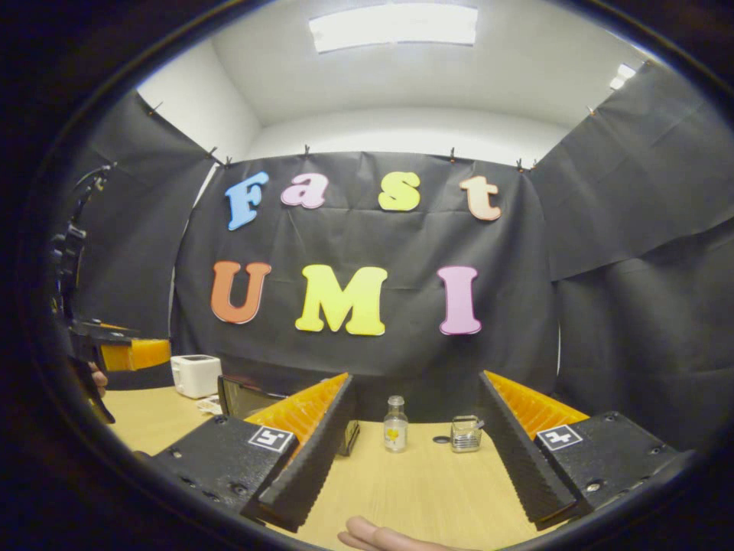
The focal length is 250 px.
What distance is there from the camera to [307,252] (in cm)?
102.4

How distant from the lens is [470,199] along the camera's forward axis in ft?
3.342

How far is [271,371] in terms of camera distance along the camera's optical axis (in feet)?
2.812

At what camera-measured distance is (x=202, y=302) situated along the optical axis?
2.983 feet

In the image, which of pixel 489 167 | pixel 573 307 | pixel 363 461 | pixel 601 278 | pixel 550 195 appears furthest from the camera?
pixel 489 167

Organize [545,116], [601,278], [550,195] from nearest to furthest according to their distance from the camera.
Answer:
1. [601,278]
2. [550,195]
3. [545,116]

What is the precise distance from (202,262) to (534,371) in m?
1.535

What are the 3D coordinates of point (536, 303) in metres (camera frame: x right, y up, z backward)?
(0.686, -0.130, -0.826)

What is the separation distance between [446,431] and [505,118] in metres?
2.691

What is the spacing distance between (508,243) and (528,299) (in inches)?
11.42

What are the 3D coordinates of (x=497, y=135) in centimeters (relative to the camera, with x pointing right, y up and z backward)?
(99.0, 132.1, -148.3)

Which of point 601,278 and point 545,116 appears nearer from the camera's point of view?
point 601,278

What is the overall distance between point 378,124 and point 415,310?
1696 mm

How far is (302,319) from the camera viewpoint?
3.066 feet

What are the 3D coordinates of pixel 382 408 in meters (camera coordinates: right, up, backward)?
(0.036, -0.561, -0.795)

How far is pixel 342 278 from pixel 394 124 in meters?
1.542

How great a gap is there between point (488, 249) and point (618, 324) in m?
0.635

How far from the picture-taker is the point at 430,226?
1003mm

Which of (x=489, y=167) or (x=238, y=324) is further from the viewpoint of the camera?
(x=489, y=167)

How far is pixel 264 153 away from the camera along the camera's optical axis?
1.633m

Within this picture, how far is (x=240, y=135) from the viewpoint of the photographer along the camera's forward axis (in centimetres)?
156.6

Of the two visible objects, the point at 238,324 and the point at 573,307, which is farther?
the point at 238,324

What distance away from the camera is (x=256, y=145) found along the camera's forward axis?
1710 mm
